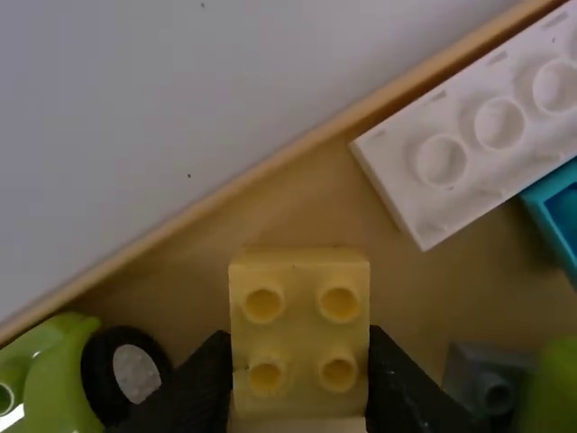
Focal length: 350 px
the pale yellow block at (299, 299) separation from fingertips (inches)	0.9
